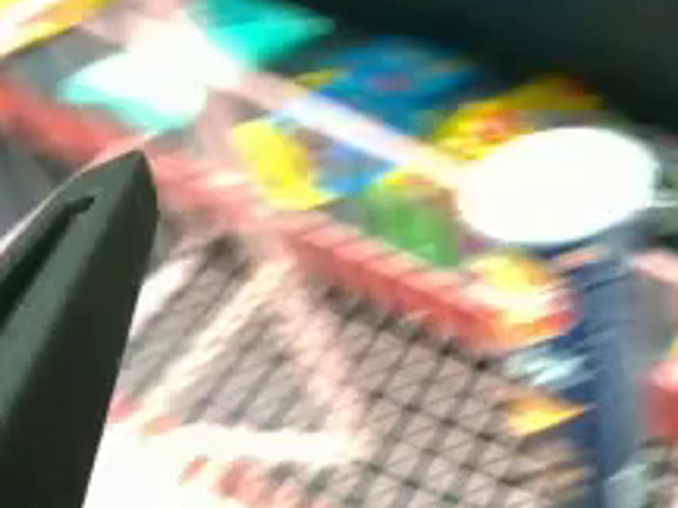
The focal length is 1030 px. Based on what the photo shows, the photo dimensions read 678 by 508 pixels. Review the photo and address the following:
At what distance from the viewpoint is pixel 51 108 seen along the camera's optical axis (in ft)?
3.336

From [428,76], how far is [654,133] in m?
0.219

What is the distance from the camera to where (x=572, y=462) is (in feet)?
1.575

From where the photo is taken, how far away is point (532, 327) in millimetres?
427

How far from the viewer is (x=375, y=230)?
81.0 cm

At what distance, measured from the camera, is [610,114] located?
0.877 m

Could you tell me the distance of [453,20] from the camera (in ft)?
3.231

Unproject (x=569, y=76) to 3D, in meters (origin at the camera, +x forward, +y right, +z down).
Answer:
(0.938, 0.221, -0.167)

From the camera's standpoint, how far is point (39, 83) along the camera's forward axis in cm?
103.2

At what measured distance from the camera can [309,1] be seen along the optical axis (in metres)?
1.093

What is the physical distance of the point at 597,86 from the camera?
3.028 feet

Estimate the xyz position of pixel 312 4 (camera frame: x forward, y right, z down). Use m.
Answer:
(1.091, -0.022, -0.264)

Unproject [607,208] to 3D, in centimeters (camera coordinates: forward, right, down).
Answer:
(38.1, 10.4, -1.7)
